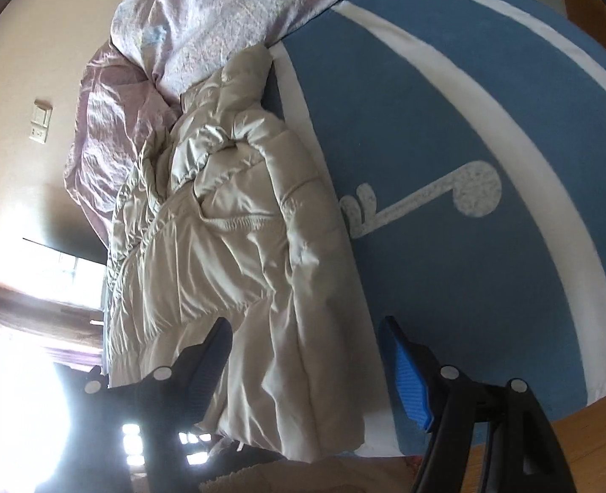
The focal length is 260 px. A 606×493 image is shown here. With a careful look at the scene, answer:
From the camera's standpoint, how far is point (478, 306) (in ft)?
0.331

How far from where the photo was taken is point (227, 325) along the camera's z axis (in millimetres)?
111

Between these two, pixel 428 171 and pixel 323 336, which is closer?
pixel 323 336

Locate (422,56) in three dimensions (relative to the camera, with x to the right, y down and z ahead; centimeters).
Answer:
(9.7, -15.8, 15.3)

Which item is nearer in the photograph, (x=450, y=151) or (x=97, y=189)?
(x=450, y=151)

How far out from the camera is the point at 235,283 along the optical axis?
0.164 metres

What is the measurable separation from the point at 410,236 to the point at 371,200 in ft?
0.114

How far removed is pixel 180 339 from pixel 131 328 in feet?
0.475

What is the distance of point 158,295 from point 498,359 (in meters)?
0.255

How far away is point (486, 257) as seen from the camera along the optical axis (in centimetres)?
10.3

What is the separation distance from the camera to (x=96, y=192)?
0.581 metres

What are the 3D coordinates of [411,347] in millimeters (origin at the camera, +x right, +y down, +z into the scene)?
(42, 39, 88)

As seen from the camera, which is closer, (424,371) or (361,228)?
(424,371)

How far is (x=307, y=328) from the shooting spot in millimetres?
112

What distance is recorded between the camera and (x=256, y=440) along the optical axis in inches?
4.42

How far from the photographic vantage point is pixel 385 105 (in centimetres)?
16.4

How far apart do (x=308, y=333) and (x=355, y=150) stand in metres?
0.127

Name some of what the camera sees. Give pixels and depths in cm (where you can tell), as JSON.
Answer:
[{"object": "beige rug", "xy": [306, 492]}, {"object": "pale musical note", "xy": [429, 196], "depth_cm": 13.0}]
